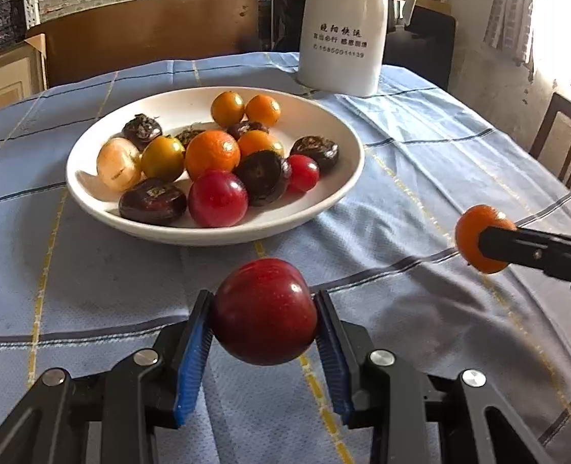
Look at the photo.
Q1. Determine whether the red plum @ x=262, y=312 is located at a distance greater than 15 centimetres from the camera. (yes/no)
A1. No

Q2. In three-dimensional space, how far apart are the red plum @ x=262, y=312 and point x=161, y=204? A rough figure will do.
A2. 12 centimetres

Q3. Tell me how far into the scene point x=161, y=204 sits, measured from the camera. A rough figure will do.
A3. 19 centimetres

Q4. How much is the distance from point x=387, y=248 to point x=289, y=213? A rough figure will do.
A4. 8 centimetres

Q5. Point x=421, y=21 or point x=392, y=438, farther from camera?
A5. Point x=421, y=21

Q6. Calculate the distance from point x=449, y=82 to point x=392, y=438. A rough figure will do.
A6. 177 centimetres

